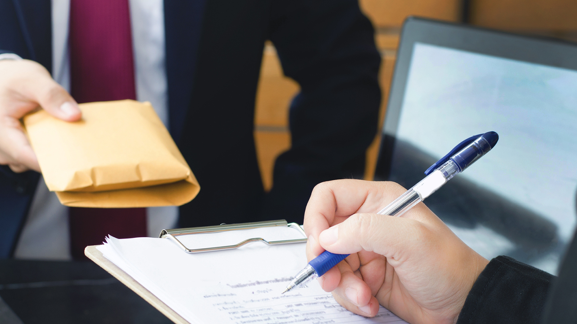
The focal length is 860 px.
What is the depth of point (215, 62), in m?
1.001
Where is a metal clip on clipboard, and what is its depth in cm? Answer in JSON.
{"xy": [232, 227], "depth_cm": 56.9}
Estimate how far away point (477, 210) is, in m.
0.607
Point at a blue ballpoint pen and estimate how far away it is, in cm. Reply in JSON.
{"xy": [411, 197], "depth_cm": 52.6}
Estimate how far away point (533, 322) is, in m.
0.491
